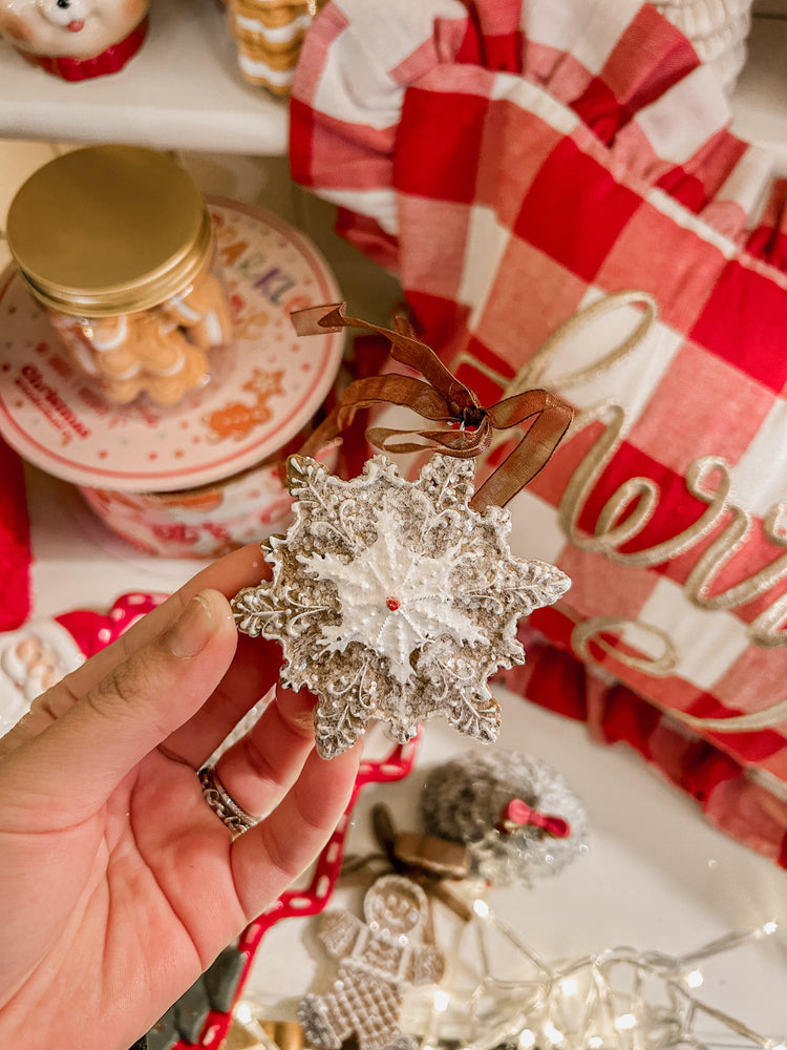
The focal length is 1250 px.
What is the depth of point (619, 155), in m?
0.348
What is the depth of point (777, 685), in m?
0.349
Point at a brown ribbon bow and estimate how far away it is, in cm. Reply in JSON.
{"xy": [440, 410], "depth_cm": 29.6}
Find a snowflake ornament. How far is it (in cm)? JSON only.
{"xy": [396, 600], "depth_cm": 28.0}
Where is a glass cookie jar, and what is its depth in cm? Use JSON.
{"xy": [124, 268], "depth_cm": 35.6}
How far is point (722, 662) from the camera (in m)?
0.354
